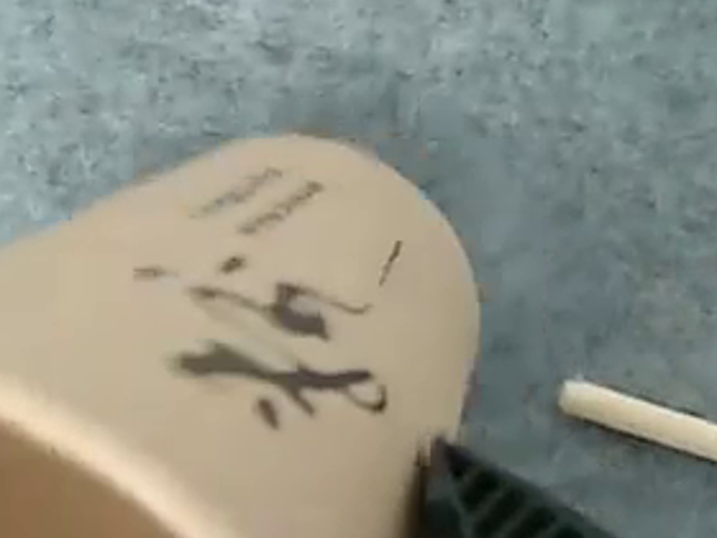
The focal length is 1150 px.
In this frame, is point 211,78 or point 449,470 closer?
point 449,470

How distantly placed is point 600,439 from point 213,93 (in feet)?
0.27

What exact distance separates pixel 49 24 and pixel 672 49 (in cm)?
9.9

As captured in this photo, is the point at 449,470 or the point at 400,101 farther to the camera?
the point at 400,101

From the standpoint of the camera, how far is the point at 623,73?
0.18m

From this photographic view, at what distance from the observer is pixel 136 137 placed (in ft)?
0.60

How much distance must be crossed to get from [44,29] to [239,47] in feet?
0.10

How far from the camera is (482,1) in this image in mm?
186

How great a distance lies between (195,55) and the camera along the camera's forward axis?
18.5 cm

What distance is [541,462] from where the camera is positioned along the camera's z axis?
178 millimetres

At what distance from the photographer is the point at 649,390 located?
0.18m

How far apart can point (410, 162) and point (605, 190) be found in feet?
0.10

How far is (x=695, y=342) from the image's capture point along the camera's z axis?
17.9 centimetres

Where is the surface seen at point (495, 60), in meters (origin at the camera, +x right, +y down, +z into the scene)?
(0.022, -0.034, 0.185)

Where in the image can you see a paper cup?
(147, 390)

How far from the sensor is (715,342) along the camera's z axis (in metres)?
0.18

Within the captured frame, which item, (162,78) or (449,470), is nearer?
(449,470)

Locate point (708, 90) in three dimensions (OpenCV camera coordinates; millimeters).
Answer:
(57, -29, 184)
